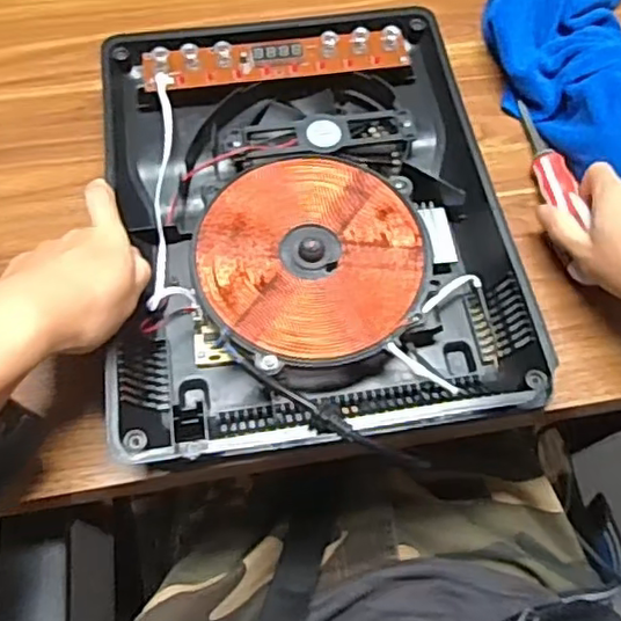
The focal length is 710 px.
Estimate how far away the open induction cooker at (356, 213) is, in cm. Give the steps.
Edge pixels: (325, 17), (325, 452)
Real span ≈ 31.3 cm
Span in the image = 452 - 17 = 435 px
Distance from the camera = focal length × real span / span in the image = 710 × 31.3 / 435 = 51.1 cm
